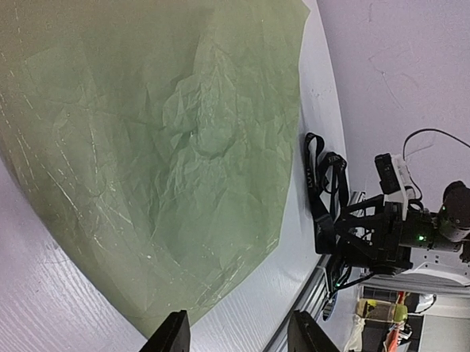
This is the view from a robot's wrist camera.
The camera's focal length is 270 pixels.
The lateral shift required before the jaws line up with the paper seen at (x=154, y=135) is 5 centimetres left.
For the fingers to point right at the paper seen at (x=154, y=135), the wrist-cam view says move up.
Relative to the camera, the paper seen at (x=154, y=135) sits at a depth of 14 centimetres.
